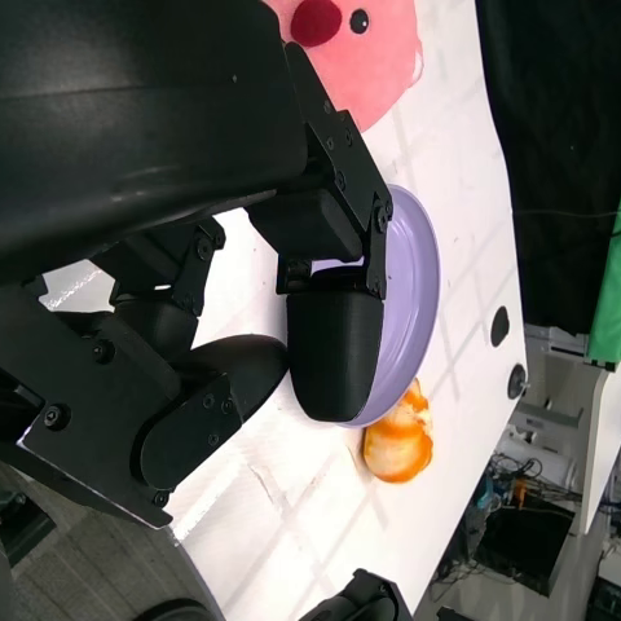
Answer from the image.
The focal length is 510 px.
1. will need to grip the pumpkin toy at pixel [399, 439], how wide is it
83 mm
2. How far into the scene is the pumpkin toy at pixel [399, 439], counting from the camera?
455 mm
